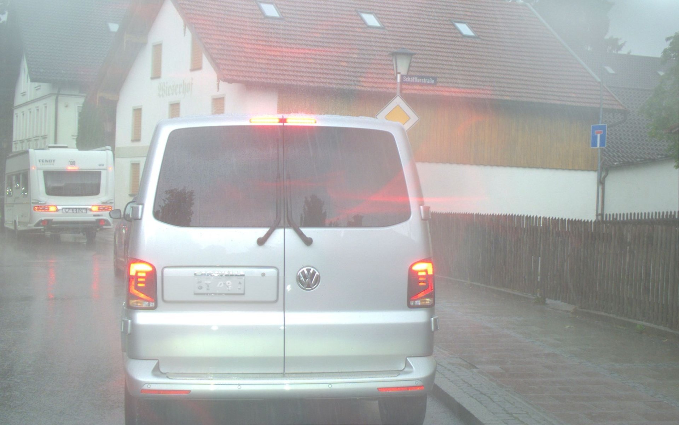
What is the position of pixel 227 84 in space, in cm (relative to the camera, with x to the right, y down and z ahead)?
(-364, -406, 4008)

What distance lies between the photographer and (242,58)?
3830cm

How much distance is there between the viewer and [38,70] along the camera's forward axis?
70.8m

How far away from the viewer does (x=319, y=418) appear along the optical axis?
663cm

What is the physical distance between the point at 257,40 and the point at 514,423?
33921 millimetres

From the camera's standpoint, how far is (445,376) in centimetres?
667

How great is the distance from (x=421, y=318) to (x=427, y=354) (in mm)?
199

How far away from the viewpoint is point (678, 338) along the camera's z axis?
11437mm

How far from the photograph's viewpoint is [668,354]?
36.0ft

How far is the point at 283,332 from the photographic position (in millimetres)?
6685

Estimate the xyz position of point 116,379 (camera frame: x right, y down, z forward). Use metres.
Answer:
(-1.18, 0.91, 6.48)

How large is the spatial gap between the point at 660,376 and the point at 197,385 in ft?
14.5

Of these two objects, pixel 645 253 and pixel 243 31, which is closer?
pixel 645 253

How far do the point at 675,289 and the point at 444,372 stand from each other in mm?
5648

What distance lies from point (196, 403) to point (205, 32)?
33.6 m

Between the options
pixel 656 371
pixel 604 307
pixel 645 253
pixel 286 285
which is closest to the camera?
pixel 286 285

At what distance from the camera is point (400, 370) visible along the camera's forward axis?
670 centimetres

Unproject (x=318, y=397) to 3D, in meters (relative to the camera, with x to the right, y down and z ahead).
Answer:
(-0.10, 1.02, 6.59)

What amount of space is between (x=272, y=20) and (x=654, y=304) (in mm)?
30614

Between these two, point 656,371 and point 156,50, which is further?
point 156,50

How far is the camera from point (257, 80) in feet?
123

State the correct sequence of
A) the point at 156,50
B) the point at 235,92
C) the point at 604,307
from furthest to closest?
the point at 156,50 > the point at 235,92 > the point at 604,307

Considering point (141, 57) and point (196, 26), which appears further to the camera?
point (141, 57)
